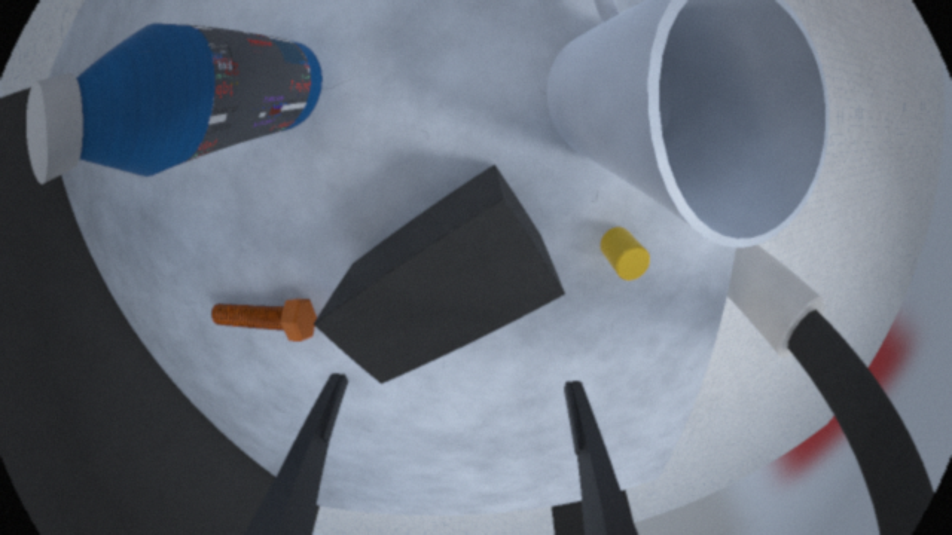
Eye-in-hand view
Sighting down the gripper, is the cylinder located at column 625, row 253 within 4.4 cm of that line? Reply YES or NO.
NO.
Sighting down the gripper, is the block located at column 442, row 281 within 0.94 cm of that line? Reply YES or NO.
NO.
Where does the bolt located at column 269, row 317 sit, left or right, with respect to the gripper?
left
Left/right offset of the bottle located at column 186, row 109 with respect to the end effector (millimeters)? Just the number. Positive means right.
-84
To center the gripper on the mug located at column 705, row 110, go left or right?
right
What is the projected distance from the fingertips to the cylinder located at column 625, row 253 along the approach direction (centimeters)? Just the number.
7.7
